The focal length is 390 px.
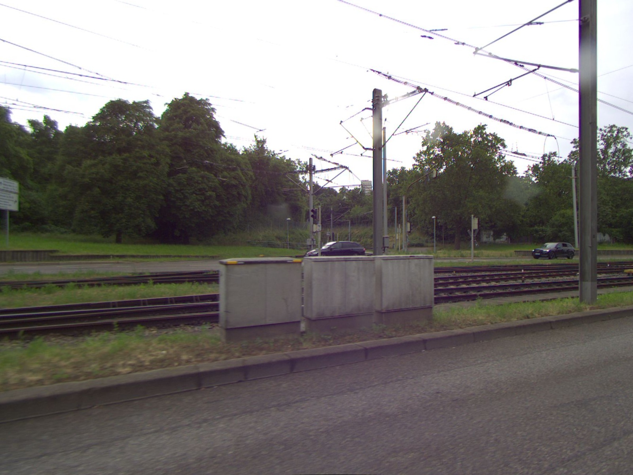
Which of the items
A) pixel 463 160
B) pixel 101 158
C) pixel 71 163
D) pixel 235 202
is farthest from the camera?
pixel 463 160

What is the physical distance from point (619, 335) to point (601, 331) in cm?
27

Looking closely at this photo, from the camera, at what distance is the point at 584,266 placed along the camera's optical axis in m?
8.80

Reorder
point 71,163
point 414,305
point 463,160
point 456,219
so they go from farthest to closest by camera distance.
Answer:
point 456,219
point 463,160
point 71,163
point 414,305

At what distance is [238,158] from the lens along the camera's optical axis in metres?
41.0

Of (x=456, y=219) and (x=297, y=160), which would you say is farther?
(x=297, y=160)

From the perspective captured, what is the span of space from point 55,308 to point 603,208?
65.5 meters

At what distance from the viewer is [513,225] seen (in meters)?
54.4

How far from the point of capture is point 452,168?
154 ft

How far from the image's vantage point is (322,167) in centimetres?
3266

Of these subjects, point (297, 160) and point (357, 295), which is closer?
point (357, 295)

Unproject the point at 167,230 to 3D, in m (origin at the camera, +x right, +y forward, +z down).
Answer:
(-17.89, 48.06, -0.75)

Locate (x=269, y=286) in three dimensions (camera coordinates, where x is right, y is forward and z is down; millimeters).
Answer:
(-639, 5354, 638)

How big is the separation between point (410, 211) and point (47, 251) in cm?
5947

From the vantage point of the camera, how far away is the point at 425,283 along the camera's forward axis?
662 centimetres

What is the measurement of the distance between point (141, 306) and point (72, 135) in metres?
32.3

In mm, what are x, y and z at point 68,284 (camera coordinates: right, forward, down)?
(-7159, 11686, 1318)

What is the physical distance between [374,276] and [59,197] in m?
33.3

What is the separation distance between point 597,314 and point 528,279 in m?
6.94

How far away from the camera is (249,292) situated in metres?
5.23

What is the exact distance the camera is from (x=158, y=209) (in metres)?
39.8

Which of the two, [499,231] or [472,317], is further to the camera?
[499,231]

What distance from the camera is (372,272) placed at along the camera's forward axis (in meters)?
6.29
